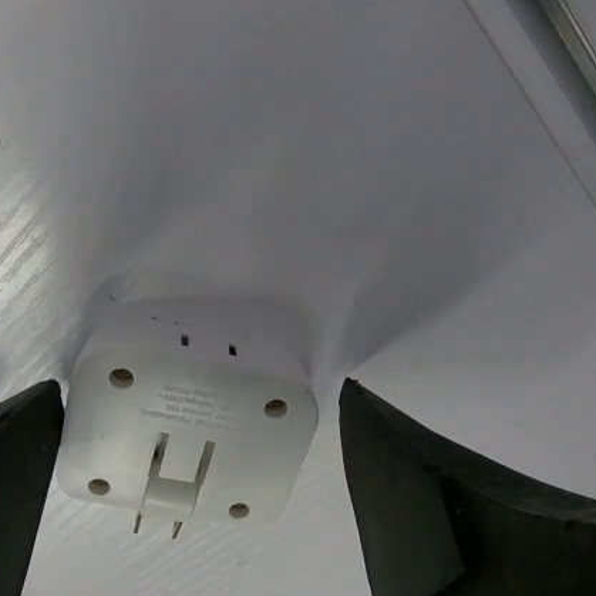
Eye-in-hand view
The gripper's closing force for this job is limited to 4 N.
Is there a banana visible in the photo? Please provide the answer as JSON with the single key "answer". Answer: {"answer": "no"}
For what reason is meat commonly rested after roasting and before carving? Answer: Resting allows the juices to settle within the meat, so that less liquid is lost when it is carved.
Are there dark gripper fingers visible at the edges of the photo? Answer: Yes, there are.
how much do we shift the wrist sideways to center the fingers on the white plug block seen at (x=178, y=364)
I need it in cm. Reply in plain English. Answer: Should be 0.4 cm left.
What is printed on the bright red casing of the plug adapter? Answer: The casing of the plug adapter is white rather than red, and it bears small, faint printed text.
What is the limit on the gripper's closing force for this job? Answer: The closing force is limited to 4 N.
